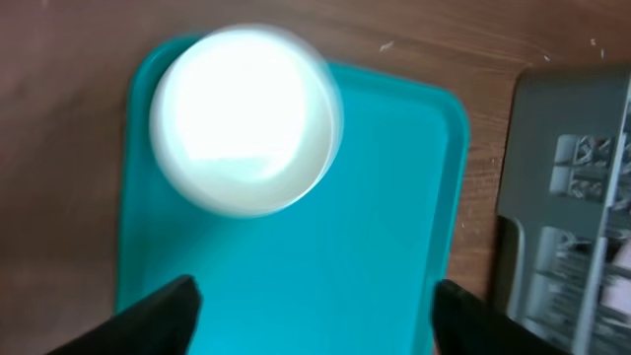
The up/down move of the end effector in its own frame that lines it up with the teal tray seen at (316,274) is 14 cm down.
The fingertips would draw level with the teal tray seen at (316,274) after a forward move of 16 cm.
